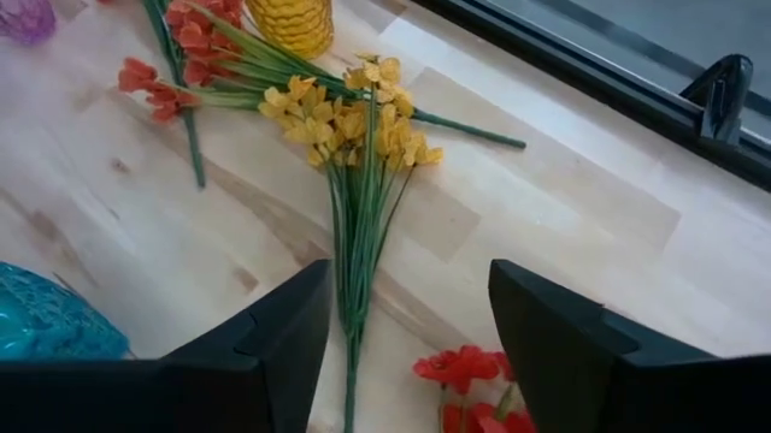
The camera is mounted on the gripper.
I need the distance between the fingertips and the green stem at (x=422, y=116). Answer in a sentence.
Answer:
The Euclidean distance from the gripper fingertips to the green stem at (x=422, y=116) is 0.220 meters.
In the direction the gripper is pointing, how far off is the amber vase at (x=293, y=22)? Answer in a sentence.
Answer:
Along where the gripper points, the separation between its tips and the amber vase at (x=293, y=22) is 0.233 meters.
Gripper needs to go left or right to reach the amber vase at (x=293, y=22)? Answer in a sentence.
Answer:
From the hand's current position, the amber vase at (x=293, y=22) is to the left.
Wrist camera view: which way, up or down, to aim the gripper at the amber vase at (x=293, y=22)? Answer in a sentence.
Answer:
For pointing at the amber vase at (x=293, y=22), the required shift in the wrist image is up.
